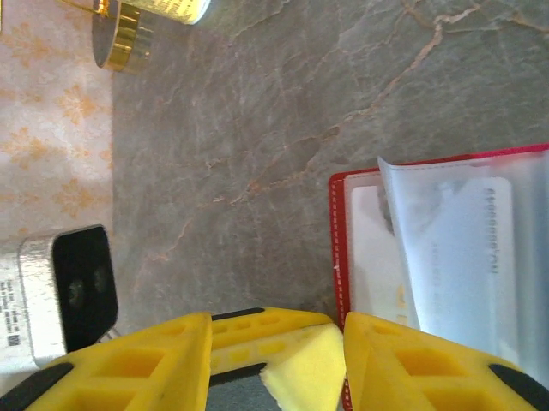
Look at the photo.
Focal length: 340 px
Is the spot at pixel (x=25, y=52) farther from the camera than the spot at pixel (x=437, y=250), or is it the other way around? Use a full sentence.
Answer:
Comparing the spot at pixel (x=25, y=52) with the spot at pixel (x=437, y=250), the object at greater depth is the spot at pixel (x=25, y=52).
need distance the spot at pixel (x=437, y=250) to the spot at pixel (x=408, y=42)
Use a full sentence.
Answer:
Measured point to point, the spot at pixel (x=437, y=250) and the spot at pixel (x=408, y=42) are 7.8 centimeters apart.
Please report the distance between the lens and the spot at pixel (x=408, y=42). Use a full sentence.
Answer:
Relative to the camera, the spot at pixel (x=408, y=42) sits at a depth of 12.5 centimeters.
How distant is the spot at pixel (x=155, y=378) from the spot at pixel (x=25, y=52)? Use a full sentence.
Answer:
The distance of the spot at pixel (x=25, y=52) from the spot at pixel (x=155, y=378) is about 56.8 centimeters.
